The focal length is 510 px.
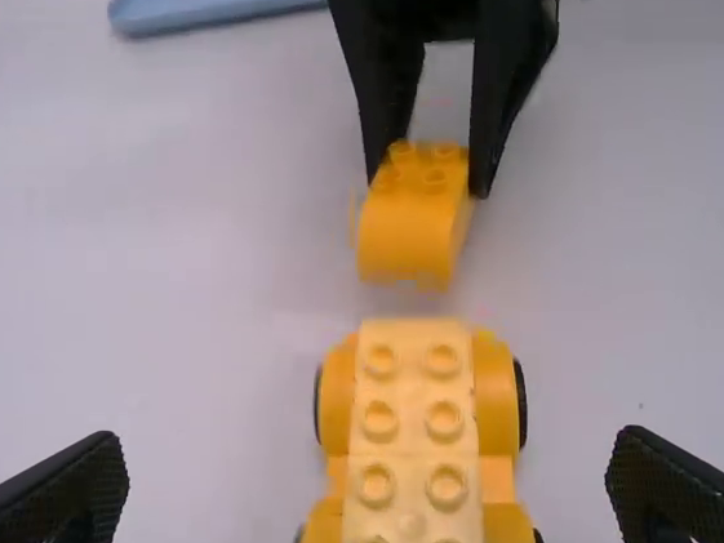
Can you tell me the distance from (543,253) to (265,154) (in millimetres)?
154

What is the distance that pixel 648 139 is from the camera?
0.770 feet

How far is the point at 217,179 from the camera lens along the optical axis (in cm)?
26.4

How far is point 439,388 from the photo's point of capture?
0.130 m

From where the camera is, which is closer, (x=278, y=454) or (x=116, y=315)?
(x=278, y=454)

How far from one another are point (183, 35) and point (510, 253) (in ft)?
1.044

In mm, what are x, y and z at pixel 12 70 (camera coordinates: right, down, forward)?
(-272, -157, 391)

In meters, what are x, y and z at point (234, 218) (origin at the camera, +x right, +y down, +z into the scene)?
(-0.061, -0.025, 0.243)

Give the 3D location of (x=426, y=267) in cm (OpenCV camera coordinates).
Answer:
(2.1, -0.1, 16.4)

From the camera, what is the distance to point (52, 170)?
0.293m

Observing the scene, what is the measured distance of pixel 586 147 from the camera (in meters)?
0.238

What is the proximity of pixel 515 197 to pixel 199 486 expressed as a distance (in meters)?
0.170

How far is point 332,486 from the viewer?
0.133 metres

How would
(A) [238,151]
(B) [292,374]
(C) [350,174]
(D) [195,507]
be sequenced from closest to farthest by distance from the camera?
(D) [195,507]
(B) [292,374]
(C) [350,174]
(A) [238,151]

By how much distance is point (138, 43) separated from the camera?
1.272 ft

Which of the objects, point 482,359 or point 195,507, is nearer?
point 482,359

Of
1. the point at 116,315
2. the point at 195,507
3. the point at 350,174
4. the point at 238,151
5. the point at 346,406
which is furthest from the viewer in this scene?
the point at 238,151

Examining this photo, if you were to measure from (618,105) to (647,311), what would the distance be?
0.421ft

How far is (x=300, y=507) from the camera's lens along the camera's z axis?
0.505 ft

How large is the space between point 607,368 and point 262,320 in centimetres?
12.7

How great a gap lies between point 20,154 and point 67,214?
0.084 metres

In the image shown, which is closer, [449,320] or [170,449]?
[449,320]

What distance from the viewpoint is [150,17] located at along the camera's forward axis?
383mm
